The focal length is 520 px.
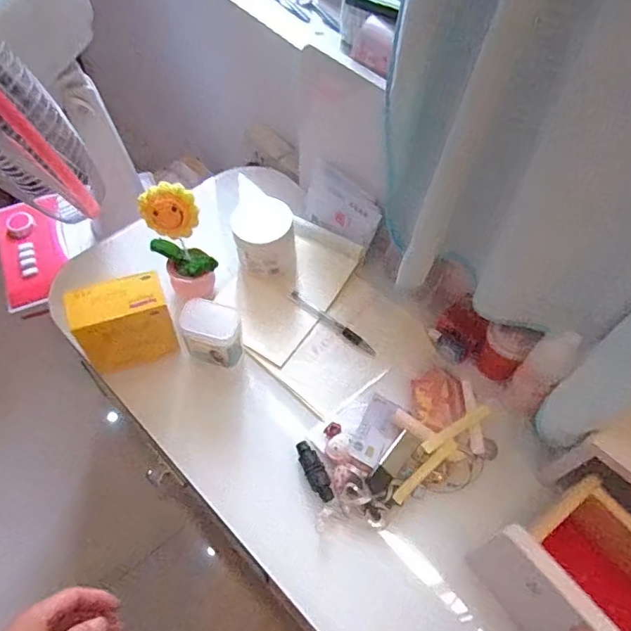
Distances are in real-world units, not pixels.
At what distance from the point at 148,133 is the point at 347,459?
0.879 metres

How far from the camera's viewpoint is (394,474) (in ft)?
1.790

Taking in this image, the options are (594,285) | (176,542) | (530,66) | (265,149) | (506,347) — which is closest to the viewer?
(530,66)

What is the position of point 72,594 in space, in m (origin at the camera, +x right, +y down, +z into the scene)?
(-0.205, 0.237, 0.423)

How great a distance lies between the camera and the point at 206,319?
1.904 ft

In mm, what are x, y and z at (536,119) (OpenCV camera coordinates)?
(176, -153, 434)

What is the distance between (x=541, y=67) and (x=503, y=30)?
0.129 ft

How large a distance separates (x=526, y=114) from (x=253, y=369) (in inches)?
15.03

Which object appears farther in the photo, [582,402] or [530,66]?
[582,402]

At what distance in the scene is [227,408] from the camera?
0.607 meters

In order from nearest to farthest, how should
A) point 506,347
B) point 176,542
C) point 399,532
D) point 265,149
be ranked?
point 399,532
point 506,347
point 265,149
point 176,542

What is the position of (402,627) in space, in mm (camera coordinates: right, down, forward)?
(86, 310, 496)

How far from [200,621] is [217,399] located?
0.825 metres

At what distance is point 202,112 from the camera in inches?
46.43

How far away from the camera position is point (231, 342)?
22.96 inches

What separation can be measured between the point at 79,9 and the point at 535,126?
0.583 m

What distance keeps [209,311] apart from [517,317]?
0.333 meters

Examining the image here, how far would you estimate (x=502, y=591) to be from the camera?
1.651 feet

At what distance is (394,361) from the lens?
640mm

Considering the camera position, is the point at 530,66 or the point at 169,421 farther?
the point at 169,421

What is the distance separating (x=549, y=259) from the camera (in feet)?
1.649

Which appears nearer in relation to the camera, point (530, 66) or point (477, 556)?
point (530, 66)

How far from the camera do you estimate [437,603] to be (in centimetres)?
49.8
